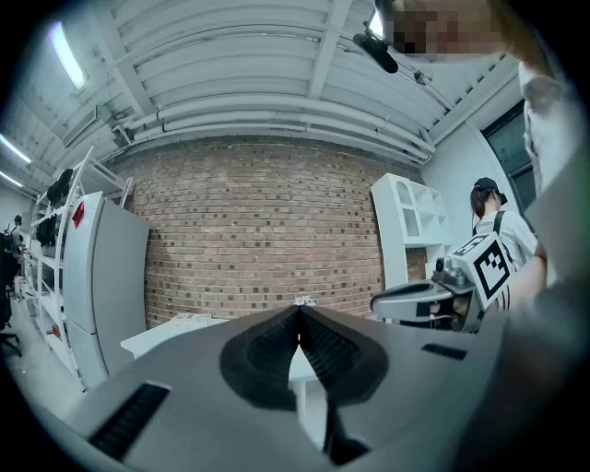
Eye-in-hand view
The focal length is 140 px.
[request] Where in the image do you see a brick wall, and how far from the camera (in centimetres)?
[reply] (267, 230), 111.0 centimeters
